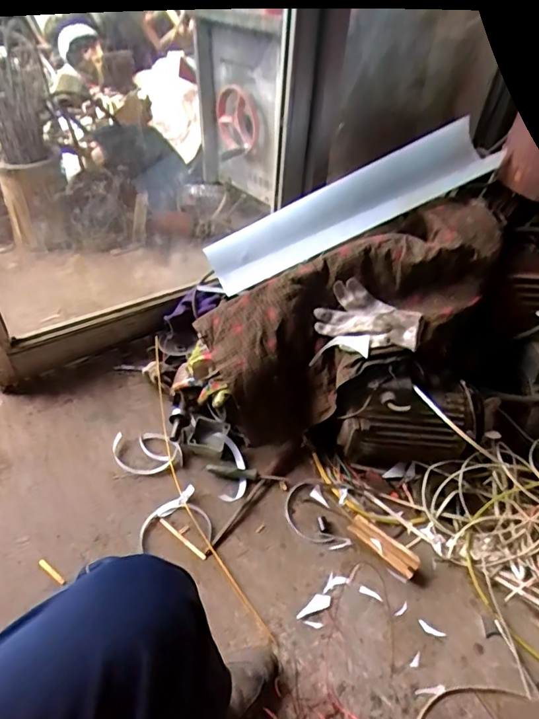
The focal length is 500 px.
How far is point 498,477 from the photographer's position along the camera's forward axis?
973mm

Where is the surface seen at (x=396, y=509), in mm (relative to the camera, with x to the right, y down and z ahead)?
(243, 287, 953)

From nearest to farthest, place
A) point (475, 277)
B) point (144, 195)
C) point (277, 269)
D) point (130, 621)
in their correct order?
point (130, 621), point (475, 277), point (277, 269), point (144, 195)

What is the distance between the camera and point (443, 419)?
3.012 ft

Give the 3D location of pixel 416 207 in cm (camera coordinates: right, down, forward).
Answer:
(30.4, -31.5, 103.4)

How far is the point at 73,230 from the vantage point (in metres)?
0.997

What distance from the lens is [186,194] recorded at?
61.92 inches

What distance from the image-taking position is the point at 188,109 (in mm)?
1599

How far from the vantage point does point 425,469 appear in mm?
990

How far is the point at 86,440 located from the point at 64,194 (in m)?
0.478

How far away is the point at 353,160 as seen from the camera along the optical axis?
4.031 ft

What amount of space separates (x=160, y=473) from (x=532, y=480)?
2.390 ft

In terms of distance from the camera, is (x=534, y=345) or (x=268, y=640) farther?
(x=534, y=345)

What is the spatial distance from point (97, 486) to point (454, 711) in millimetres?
704

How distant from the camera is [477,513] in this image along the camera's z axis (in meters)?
0.931

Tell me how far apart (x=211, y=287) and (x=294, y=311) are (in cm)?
24.7

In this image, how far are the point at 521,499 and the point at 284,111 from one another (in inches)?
36.11

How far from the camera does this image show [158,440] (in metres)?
1.030

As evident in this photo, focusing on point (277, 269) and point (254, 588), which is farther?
point (277, 269)

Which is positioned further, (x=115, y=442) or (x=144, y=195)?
(x=144, y=195)

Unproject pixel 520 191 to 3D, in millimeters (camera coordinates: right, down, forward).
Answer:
(497, -333, 990)

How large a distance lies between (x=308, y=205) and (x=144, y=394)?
546mm

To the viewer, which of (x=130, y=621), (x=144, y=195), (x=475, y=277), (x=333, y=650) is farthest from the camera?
(x=144, y=195)
